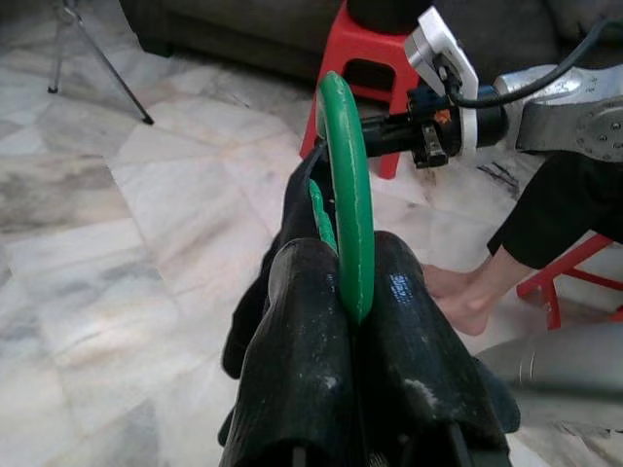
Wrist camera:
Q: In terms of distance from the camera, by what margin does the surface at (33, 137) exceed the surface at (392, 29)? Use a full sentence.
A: Taking the surface at (392, 29) as the reference, the surface at (33, 137) is farther away by 0.209 m.
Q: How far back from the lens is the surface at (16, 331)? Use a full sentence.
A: In this image, the depth of the surface at (16, 331) is roughly 0.898 m.
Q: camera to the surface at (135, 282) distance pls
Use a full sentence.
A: Along the camera's viewing axis, the surface at (135, 282) is 1.000 m out.
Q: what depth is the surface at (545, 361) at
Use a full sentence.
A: From the viewpoint of this photo, the surface at (545, 361) is 0.386 m away.
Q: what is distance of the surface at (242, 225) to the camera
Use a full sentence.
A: The range from the camera to the surface at (242, 225) is 1.149 m.
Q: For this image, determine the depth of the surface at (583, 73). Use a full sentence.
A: In this image, the depth of the surface at (583, 73) is roughly 0.292 m.
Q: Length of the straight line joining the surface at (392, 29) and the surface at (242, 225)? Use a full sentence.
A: The distance of the surface at (392, 29) from the surface at (242, 225) is about 0.686 m.
